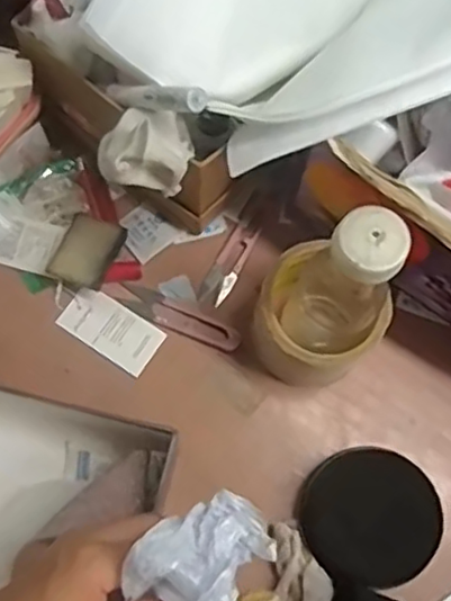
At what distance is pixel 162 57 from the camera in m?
0.471

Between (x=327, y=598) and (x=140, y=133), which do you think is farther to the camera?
(x=327, y=598)

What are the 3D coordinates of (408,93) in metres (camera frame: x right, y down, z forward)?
(0.106, -0.120, 0.425)

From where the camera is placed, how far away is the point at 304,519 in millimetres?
506

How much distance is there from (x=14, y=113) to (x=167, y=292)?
181 millimetres

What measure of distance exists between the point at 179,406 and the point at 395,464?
0.527ft

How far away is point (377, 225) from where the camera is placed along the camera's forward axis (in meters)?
0.387

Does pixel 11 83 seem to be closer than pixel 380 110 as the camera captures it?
No

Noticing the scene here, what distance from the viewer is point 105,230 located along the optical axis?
0.558m

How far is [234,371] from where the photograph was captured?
1.784 feet

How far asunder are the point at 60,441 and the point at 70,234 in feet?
0.533

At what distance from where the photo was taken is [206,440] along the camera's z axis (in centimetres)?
52.7

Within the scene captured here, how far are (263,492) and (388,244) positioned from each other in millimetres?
222

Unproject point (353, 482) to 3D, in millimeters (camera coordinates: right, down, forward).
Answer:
(90, 129, 509)

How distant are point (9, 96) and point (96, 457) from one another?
277 mm

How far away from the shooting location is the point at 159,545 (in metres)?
0.344

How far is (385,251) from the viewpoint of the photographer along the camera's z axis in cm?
38.5

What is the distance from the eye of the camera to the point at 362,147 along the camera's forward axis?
0.504 m

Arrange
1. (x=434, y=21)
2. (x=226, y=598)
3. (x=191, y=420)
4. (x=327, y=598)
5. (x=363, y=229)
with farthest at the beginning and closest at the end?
(x=191, y=420)
(x=327, y=598)
(x=434, y=21)
(x=363, y=229)
(x=226, y=598)

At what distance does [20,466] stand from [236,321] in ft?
0.650

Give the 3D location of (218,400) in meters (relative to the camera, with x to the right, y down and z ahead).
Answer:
(-0.006, 0.075, 0.536)

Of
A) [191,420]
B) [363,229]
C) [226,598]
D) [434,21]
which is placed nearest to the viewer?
[226,598]

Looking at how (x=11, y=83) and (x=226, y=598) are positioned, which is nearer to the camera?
(x=226, y=598)
